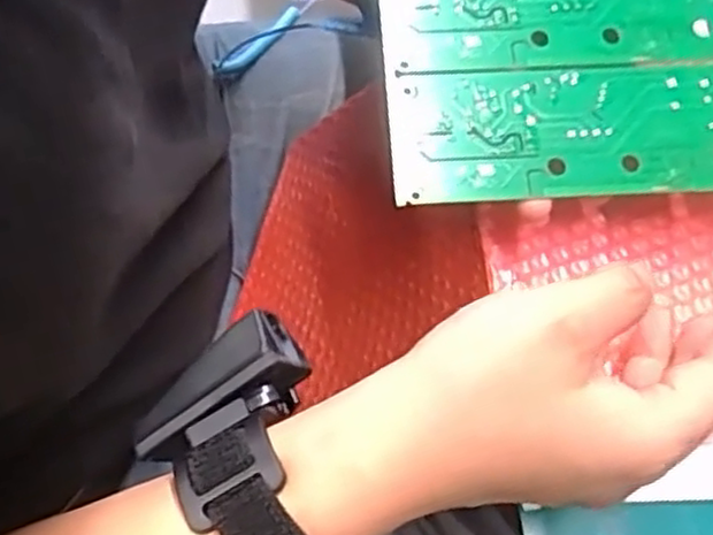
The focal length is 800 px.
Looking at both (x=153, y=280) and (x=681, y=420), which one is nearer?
(x=681, y=420)

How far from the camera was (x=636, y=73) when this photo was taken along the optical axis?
1.159 ft

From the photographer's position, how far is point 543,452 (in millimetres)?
244

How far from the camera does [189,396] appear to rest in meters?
0.299

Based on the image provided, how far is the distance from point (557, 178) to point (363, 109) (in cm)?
15.8

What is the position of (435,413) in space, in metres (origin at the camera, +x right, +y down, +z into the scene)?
(0.023, 0.044, 0.244)

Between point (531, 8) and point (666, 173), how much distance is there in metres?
0.091

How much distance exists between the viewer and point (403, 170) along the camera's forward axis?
0.334m

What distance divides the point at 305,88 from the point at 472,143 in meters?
0.307

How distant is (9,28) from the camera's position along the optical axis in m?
0.191

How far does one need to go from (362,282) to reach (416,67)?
0.129 m

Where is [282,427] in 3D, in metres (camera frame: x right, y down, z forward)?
(-0.024, 0.051, 0.254)

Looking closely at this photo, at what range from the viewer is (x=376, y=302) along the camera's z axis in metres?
0.416

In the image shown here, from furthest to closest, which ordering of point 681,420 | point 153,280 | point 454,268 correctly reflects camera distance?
point 454,268 → point 153,280 → point 681,420

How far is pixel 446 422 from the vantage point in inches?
9.55

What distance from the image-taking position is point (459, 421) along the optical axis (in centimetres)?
24.2

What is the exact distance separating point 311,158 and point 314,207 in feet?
0.128

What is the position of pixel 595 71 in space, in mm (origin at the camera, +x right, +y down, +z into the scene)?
(101, -84, 351)

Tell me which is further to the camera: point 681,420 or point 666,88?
point 666,88

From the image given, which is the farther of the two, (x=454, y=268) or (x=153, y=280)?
(x=454, y=268)

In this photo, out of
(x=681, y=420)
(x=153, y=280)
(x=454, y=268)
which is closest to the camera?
(x=681, y=420)

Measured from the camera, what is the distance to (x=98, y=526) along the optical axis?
254 millimetres

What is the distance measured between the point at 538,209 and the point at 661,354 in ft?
0.247
